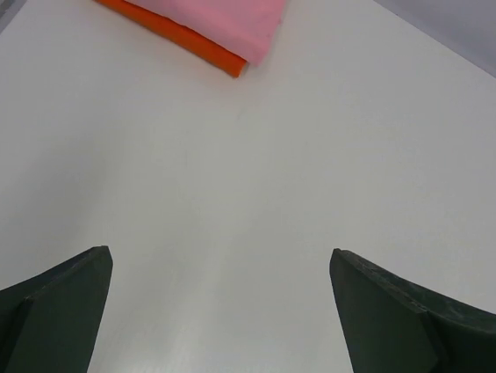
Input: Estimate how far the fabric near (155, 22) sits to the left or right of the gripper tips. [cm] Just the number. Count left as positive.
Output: 7.4
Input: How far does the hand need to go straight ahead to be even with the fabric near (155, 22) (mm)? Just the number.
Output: 348
